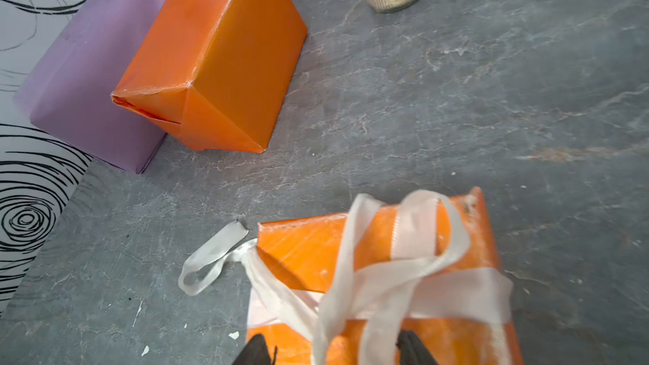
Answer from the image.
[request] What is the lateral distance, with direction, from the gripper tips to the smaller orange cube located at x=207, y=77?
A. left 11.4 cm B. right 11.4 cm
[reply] A
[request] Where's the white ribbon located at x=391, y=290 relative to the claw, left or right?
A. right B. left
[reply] A
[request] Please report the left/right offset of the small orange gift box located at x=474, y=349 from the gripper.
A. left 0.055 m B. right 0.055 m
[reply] B
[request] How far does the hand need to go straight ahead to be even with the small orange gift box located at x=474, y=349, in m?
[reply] 0.008 m
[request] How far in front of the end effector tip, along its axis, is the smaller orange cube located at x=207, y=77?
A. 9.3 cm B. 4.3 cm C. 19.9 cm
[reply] C
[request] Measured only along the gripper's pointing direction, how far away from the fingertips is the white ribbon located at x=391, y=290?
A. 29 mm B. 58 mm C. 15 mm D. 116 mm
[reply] A
